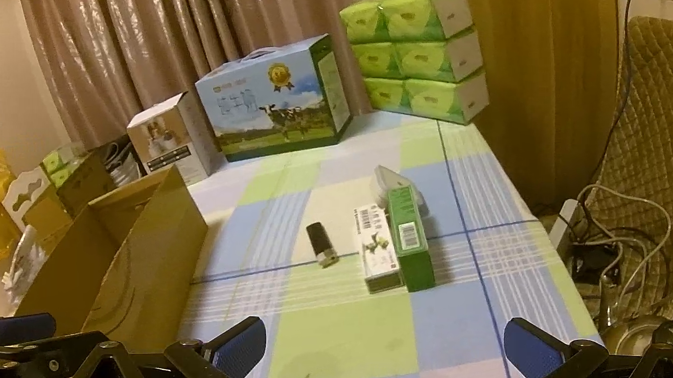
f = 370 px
1. If the camera panned left, would the box at 170,133's distance from the centre of the view grow?
no
2. With columns numbered from the left edge, is the column shift that would bring the box at 170,133 to the centre positive or negative?
positive
